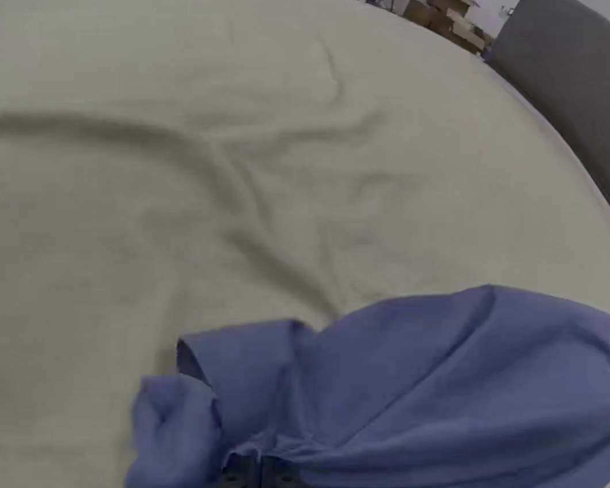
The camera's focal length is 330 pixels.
Depth to the point at (365, 214), please. Report lengths in meters. No need to be exact. Reply in plain English.
Along the camera's viewing axis, the point at (365, 214) is 0.20 m out.

Looking at this photo, what's the depth of the point at (393, 265)? Report lengths in meters. No need to be exact. Reply in plain English.
The camera is separated from the point at (393, 265) by 0.19 m.

Find the distance between the point at (55, 223) and the camera. Report lengths in meters. No need to be exact. Reply in plain English.
Seen from the camera, the point at (55, 223) lies at a depth of 0.13 m.

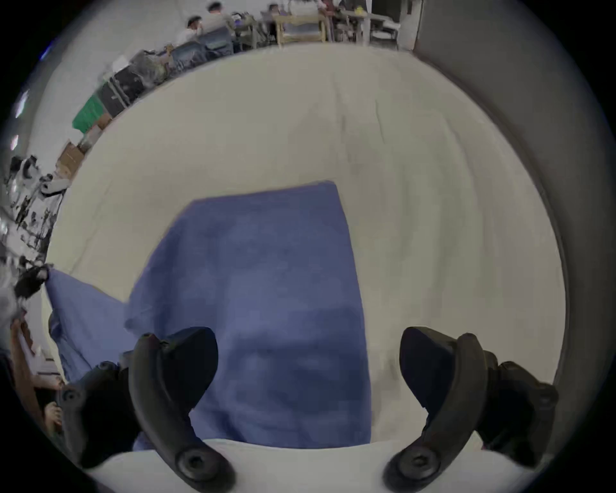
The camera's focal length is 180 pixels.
Depth to the point at (328, 111), please. Report lengths in meters. No need to be exact. Reply in plain English.
Along the camera's viewing axis, the point at (328, 111) is 0.20 m out.

Looking at this photo, what's the depth of the point at (313, 85)? Report lengths in meters. No need to be exact. Reply in plain English.
The camera is separated from the point at (313, 85) by 0.22 m.

Find the distance between the point at (243, 128) and the camera. Report lengths in meters. No need to be exact. Reply in plain English.
Seen from the camera, the point at (243, 128) lies at a depth of 0.22 m.

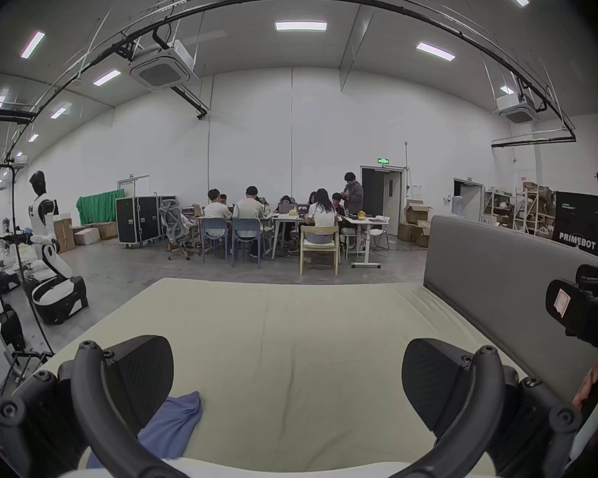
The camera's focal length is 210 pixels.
Depth to the point at (312, 271), please. Report lengths in meters. No need to be exact. Reply in plain English.
Along the camera's viewing axis, the point at (312, 271) is 3.17 m out.

Looking at this photo, what's the depth of the point at (342, 265)? Report lengths in meters. No need to be exact. Reply in plain English.
The camera is separated from the point at (342, 265) by 3.46 m.

Find the distance between the point at (146, 295) and the camera. Report lengths in meters. No need to be exact. Reply in plain English.
Seen from the camera, the point at (146, 295) lies at a depth of 1.09 m.

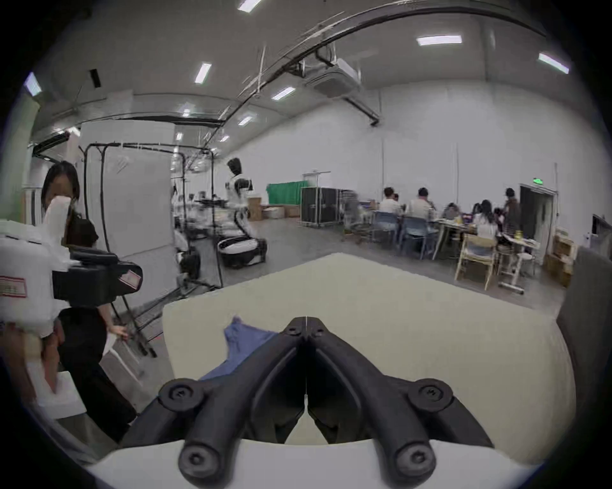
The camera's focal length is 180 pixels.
Depth to the point at (294, 91), please. Report lengths in meters. No need to be exact. Reply in plain English.
Along the camera's viewing axis, the point at (294, 91) is 5.49 m out.

Looking at this photo, what's the depth of the point at (410, 221)? Report lengths in meters. No need to be exact. Reply in plain English.
The camera is separated from the point at (410, 221) by 2.67 m.

Find the distance between the point at (386, 242) and the camera. Report lengths in meters. No need to be exact. Reply in plain English.
Seen from the camera, the point at (386, 242) lies at a depth of 4.09 m.

